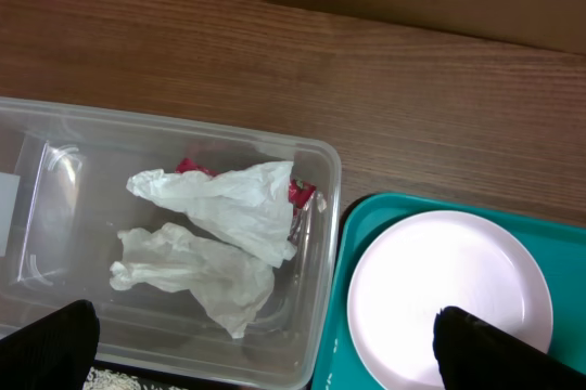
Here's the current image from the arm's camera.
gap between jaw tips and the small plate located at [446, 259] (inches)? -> 12.0 inches
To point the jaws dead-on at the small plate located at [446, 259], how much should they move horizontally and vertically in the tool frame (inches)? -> right: 6.9 inches and down: 5.3 inches
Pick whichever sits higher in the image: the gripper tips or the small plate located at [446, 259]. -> the small plate located at [446, 259]
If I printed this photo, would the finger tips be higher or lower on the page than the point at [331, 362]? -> higher
